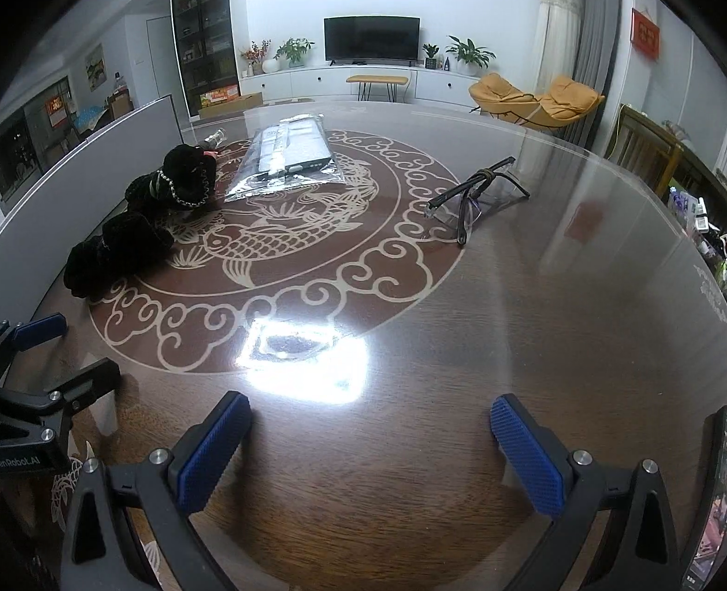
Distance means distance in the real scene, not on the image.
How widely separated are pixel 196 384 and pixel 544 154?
0.51 m

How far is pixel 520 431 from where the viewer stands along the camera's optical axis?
8.1 centimetres

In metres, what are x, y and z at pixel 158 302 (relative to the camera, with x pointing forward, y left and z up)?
(0.165, 0.144, -0.003)

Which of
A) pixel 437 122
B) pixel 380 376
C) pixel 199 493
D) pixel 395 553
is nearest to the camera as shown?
pixel 199 493

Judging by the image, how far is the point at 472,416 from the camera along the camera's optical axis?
121 mm

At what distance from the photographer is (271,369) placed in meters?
0.14

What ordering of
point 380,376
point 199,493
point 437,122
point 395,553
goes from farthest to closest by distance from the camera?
point 437,122 → point 380,376 → point 395,553 → point 199,493

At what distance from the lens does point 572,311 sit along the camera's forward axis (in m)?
0.16

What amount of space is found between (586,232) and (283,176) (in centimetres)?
29.4

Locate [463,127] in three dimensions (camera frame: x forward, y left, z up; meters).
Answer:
(0.385, -0.157, 0.272)

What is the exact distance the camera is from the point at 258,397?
127mm

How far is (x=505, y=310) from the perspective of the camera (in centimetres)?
16.0

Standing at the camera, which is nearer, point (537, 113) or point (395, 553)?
point (395, 553)

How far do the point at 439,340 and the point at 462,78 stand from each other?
3247mm

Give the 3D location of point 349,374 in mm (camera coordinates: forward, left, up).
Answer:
(135, 7, -38)

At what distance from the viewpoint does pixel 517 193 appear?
0.827ft

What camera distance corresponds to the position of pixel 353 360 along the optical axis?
5.51 inches

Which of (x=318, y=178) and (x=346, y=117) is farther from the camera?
(x=346, y=117)

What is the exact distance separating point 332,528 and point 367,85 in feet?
11.06

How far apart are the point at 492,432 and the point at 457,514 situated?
0.139 ft

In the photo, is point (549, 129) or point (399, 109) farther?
point (549, 129)

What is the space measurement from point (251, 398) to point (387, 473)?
73mm

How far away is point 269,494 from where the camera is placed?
0.317 ft
